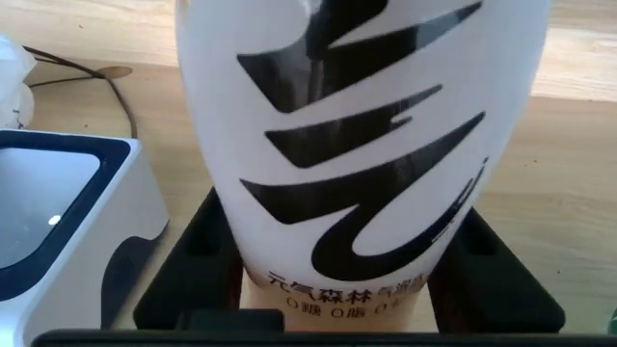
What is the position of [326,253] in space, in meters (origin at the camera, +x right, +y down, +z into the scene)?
(0.004, 0.017, 0.068)

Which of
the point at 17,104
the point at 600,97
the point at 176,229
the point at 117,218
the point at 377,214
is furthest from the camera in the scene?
the point at 600,97

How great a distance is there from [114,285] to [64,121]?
0.836ft

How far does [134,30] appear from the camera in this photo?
42.5cm

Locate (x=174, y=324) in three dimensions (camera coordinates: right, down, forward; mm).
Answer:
(-27, 31, 65)

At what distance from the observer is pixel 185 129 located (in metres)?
0.322

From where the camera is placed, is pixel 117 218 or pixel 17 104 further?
pixel 17 104

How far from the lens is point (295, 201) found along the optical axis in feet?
0.200

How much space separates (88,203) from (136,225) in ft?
0.106

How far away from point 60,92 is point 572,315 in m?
0.520

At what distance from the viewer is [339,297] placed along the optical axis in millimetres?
76

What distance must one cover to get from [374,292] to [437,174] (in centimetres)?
3.4

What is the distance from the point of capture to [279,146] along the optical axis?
0.055m

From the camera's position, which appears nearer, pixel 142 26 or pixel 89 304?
pixel 89 304

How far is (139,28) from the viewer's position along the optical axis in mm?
423

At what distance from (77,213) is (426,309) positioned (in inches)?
7.19

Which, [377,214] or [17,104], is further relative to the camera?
[17,104]

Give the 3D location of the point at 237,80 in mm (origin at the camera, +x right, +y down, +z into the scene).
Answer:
(-11, -15, 51)

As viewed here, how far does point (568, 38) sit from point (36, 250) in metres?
0.526

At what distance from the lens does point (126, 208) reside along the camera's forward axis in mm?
161

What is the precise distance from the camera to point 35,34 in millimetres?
437

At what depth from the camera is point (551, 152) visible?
31.8cm

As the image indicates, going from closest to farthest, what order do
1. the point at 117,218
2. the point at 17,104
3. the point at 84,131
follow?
the point at 117,218
the point at 17,104
the point at 84,131
